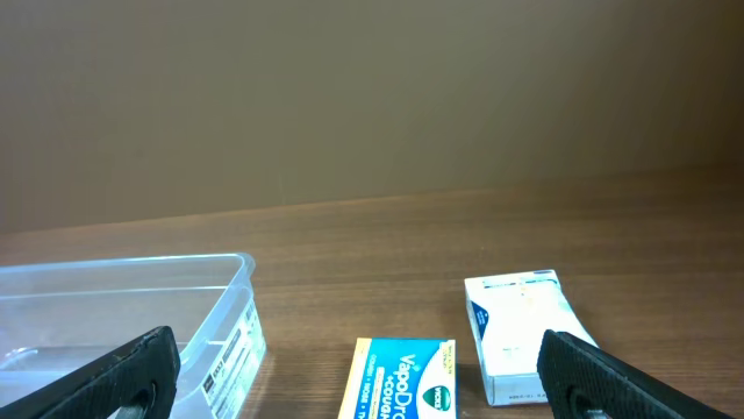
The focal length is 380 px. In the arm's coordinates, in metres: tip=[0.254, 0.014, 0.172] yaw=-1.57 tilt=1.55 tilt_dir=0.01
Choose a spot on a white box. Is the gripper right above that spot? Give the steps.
White box: pixel (520, 338)
Going straight down, the gripper lands: below the picture
Offset right in the picture ≈ 0.091 m
Offset up in the picture ≈ 0.136 m
Picture right, in the arm's axes = (cos(yaw), sin(yaw)) = (cos(-1.57), sin(-1.57)) = (0.001, -1.000)
Picture up, in the arm's axes = (-sin(yaw), cos(yaw)) = (1.000, 0.001)
Move = offset right * picture right + offset up * picture up = 0.091 * (0.001, -1.000) + 0.136 * (1.000, 0.001) = (0.136, -0.091) m
Goal = tip + move = (0.254, 0.014) + (0.136, -0.091) = (0.390, -0.077) m
Length of the move = sqrt(0.136^2 + (-0.091)^2) = 0.164 m
Lined up (within 0.02 m)? 0.164 >= 0.02, so no
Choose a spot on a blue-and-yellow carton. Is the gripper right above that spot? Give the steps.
Blue-and-yellow carton: pixel (400, 381)
Going straight down, the gripper lands: below the picture
Offset right in the picture ≈ 0.001 m
Offset up in the picture ≈ 0.118 m
Picture right, in the arm's axes = (cos(yaw), sin(yaw)) = (cos(-1.57), sin(-1.57)) = (0.001, -1.000)
Picture up, in the arm's axes = (-sin(yaw), cos(yaw)) = (1.000, 0.001)
Move = offset right * picture right + offset up * picture up = 0.001 * (0.001, -1.000) + 0.118 * (1.000, 0.001) = (0.118, -0.001) m
Goal = tip + move = (0.254, 0.014) + (0.118, -0.001) = (0.372, 0.013) m
Length of the move = sqrt(0.118^2 + (-0.001)^2) = 0.118 m
Lined up (within 0.02 m)? 0.118 >= 0.02, so no
